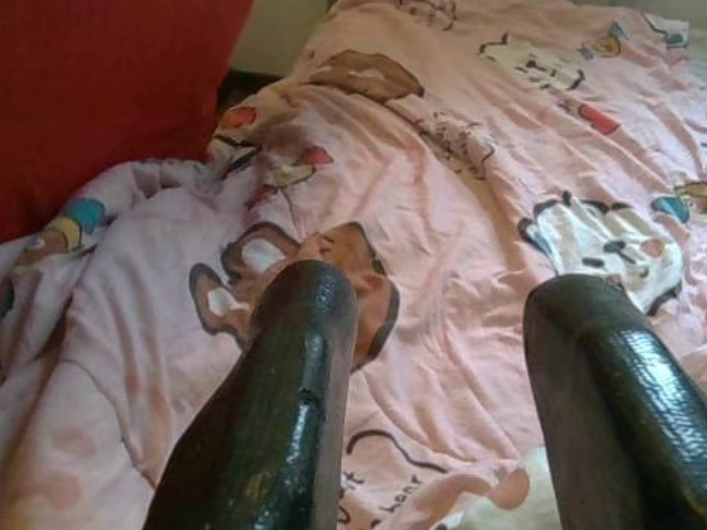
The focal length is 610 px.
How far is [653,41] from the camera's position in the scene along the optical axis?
1126 millimetres

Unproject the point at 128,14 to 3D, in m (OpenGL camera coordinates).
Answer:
(-0.171, 0.190, -0.465)

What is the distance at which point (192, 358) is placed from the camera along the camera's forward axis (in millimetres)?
428

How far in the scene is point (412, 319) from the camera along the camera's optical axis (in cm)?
52.1

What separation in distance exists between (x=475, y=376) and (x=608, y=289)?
1.351 ft

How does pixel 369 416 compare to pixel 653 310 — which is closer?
pixel 369 416

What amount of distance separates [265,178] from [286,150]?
0.07 metres

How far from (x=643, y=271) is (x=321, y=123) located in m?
0.42

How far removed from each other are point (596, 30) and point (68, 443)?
45.83 inches

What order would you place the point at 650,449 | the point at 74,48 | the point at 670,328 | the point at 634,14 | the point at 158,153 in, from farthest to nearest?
the point at 634,14 > the point at 158,153 > the point at 670,328 > the point at 74,48 > the point at 650,449

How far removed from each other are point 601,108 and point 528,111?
139 millimetres

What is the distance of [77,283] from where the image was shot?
0.42 m

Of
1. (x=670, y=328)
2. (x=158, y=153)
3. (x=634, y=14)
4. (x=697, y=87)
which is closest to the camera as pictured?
(x=670, y=328)

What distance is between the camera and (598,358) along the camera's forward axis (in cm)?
7.0

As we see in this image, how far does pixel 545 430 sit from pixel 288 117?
0.73 meters

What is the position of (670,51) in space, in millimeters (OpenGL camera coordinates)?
(609, 412, -1109)

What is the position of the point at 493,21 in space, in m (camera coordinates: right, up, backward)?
(0.267, 0.465, -1.129)

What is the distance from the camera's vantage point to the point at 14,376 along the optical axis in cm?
37.0

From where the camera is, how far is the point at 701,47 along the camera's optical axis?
1235 mm

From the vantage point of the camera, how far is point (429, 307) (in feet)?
1.75

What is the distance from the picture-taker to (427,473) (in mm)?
417

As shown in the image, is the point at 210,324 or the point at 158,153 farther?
the point at 158,153

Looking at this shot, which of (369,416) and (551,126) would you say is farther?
(551,126)
